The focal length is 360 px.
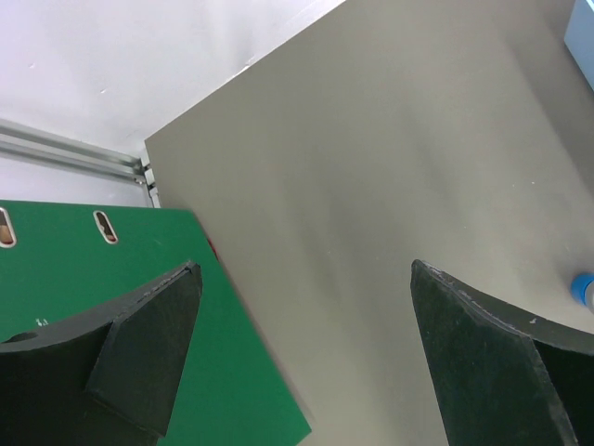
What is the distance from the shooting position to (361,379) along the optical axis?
1.147 ft

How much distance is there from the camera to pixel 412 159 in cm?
34.6

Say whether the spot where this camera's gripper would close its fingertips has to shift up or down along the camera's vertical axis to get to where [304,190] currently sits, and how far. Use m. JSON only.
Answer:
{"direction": "up", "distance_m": 0.055}

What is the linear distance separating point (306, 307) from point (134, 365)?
29.4cm

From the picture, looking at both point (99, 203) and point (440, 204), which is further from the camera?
point (99, 203)

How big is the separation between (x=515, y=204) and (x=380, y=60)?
19.1 centimetres

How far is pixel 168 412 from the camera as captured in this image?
0.380 feet

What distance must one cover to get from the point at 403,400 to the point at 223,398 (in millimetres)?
163

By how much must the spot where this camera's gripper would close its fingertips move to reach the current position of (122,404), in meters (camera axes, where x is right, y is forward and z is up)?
(-0.045, -0.062, -0.025)

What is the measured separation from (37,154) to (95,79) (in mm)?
119

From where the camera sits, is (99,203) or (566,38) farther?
(99,203)

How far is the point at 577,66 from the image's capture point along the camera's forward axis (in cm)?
29.6

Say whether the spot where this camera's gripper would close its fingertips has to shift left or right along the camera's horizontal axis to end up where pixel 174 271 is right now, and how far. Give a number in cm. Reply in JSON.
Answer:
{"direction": "left", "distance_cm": 4.7}

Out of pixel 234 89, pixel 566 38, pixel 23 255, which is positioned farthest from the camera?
pixel 234 89

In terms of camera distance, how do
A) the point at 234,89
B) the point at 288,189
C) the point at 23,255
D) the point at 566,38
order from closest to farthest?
the point at 23,255 → the point at 566,38 → the point at 288,189 → the point at 234,89

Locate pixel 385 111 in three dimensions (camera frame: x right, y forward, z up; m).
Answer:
(0.083, 0.360, 0.111)

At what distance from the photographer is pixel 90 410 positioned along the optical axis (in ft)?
0.24

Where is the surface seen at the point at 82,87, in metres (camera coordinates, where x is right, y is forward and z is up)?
(-0.231, 0.378, 0.143)

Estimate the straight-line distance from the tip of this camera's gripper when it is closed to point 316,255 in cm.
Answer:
23.1

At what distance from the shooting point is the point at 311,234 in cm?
38.3

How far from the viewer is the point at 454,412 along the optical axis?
10.6cm

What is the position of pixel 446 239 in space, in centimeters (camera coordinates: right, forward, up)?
(13.2, 32.8, -1.4)

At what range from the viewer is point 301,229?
38.9cm

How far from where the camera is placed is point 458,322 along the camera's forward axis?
0.10m

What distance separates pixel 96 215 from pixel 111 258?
50mm

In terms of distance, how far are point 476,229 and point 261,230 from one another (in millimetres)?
220

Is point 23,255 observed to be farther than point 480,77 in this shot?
No
